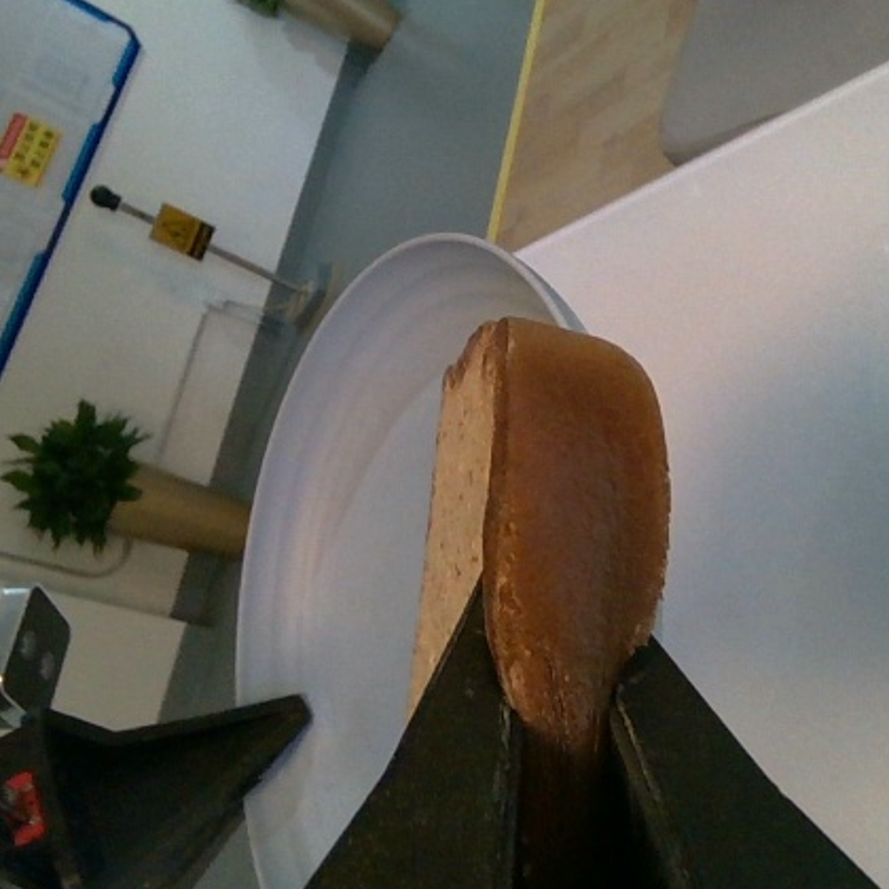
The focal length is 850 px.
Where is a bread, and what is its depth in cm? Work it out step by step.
Location: (551, 498)
Endpoints: (520, 808), (568, 330)
Apparent span = sqrt((568 - 520)^2 + (808 - 330)^2) = 480 px
Actual span: about 5.1 cm
Distance from the camera = focal length * actual span / apparent span = 850 * 5.1 / 480 = 9.0 cm
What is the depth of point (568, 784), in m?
0.07
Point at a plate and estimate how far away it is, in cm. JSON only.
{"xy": [331, 589], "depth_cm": 30.9}
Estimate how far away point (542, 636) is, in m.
0.08
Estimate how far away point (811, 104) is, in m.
0.64
